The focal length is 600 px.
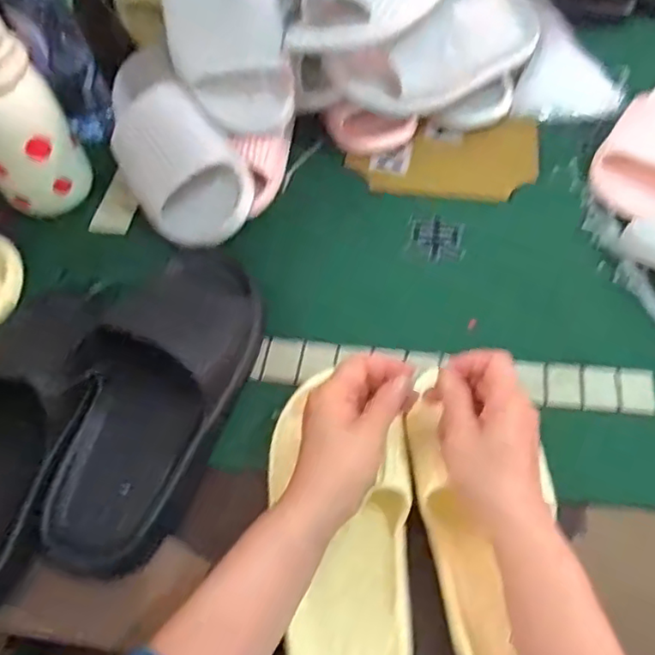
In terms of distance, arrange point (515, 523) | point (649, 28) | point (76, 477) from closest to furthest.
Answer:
1. point (515, 523)
2. point (76, 477)
3. point (649, 28)

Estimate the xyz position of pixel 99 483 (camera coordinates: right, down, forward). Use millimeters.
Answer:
(-167, 117, 469)

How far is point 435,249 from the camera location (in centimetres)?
59.9

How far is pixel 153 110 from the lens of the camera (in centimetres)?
60.6

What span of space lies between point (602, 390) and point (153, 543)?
0.37 m

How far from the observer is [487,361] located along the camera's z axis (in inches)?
15.67

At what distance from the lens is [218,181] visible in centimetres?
59.1

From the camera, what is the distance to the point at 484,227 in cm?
60.6

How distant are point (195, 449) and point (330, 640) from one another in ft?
0.57

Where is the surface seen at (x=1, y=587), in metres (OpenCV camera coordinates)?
(-0.220, 0.179, 0.438)

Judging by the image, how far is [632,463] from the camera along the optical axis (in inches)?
19.51

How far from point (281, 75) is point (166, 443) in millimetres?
357

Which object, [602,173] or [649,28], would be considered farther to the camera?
[649,28]

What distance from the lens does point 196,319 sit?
0.54 m

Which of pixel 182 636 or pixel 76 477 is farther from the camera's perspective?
pixel 76 477

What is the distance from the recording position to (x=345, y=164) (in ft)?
2.18

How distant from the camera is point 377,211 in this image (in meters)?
0.63

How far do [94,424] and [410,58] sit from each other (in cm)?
44.3

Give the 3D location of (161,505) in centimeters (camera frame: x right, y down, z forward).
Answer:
(-12.0, 13.2, 45.7)

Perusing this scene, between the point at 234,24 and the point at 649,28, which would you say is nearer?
the point at 234,24

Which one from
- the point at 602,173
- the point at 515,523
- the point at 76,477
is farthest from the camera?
the point at 602,173

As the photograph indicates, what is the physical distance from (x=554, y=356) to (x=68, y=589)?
435 millimetres

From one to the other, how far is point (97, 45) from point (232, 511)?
53.4 centimetres
